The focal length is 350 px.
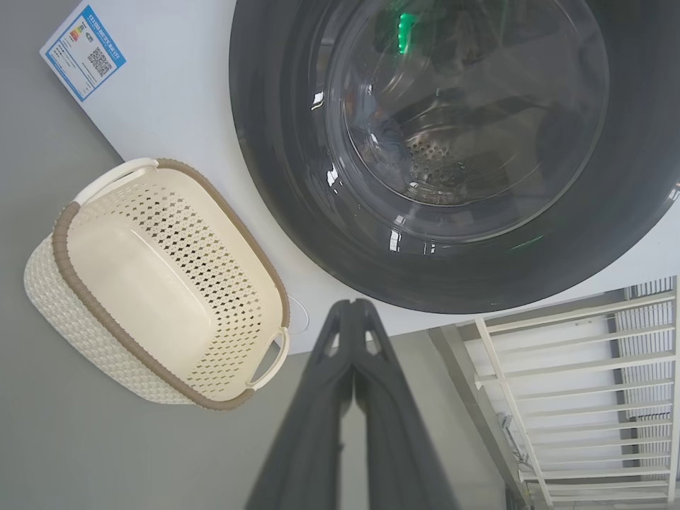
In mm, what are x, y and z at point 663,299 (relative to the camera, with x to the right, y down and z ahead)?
(1124, 156, 1105)

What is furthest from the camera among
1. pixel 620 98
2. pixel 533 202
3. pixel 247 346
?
pixel 247 346

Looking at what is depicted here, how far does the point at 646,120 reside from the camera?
0.291 meters

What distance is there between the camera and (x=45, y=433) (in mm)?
345

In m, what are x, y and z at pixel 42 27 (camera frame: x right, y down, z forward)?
(-0.401, -0.306, 0.457)

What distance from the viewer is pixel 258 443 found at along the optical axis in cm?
56.8

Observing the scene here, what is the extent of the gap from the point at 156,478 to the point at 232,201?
0.354 meters

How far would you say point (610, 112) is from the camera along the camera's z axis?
1.006 ft

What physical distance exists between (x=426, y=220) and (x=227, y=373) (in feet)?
1.081

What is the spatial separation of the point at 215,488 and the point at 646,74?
679mm

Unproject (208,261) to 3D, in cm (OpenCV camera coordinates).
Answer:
(-19.6, 1.0, 53.1)

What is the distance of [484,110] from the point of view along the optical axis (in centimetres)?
37.3

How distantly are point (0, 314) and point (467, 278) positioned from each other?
1.637 ft

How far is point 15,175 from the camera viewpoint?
39.2cm

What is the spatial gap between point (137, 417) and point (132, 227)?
251 mm

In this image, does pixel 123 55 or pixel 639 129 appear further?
pixel 123 55

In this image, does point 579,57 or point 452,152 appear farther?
point 452,152

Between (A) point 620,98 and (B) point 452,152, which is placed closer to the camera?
(A) point 620,98

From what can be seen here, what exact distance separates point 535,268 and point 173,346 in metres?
0.487

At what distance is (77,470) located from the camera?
35.6cm

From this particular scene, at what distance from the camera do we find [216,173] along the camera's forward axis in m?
0.472

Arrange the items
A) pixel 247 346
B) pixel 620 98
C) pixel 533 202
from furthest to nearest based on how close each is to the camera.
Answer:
1. pixel 247 346
2. pixel 533 202
3. pixel 620 98

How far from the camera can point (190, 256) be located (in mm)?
530
